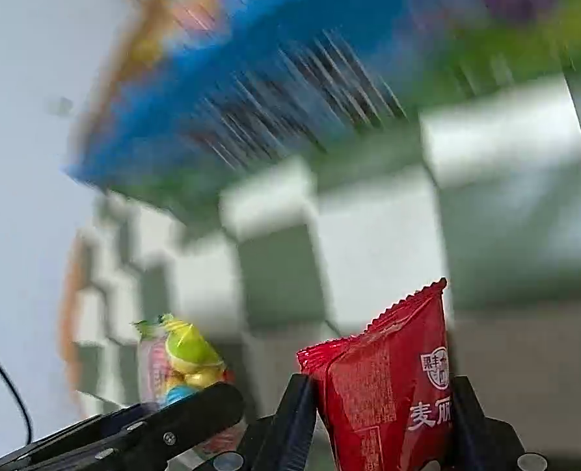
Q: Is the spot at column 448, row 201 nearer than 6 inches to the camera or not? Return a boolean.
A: False
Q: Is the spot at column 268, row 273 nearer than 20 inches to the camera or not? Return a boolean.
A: True
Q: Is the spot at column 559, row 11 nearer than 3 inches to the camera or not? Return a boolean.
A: False
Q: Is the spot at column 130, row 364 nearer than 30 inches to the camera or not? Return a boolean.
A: True
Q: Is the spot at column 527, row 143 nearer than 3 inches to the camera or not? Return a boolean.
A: False
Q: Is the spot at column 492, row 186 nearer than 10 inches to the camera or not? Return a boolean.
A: True
